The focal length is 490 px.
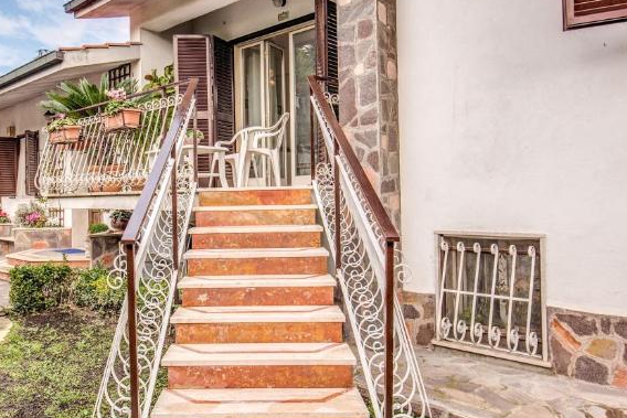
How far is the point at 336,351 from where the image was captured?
9.81 feet

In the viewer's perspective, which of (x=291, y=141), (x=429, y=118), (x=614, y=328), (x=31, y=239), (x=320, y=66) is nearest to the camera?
(x=614, y=328)

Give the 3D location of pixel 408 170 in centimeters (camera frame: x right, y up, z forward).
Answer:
(82, 35, 443)

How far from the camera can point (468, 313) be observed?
417 cm

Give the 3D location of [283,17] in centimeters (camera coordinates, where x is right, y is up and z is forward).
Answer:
(-45, 273, 676)

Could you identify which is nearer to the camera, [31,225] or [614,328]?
[614,328]

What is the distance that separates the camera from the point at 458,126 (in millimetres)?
4135

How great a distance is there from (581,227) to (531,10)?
161cm

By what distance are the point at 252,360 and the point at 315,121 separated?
284cm

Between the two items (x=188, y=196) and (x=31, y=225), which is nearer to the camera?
(x=188, y=196)

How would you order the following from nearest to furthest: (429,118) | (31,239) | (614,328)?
(614,328), (429,118), (31,239)

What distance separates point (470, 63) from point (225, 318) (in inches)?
109

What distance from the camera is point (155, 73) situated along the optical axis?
7058 millimetres

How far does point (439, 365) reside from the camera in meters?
3.93

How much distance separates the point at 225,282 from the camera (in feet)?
11.3

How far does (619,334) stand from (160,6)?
6663mm

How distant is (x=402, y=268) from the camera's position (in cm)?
392

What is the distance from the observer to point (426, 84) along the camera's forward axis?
14.1 feet

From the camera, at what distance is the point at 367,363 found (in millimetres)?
2895

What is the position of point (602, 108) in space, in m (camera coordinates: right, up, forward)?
(1.90, 0.68, 3.47)

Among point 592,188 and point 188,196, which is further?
point 188,196

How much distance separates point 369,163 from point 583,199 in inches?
61.6

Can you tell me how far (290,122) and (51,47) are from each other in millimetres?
4690
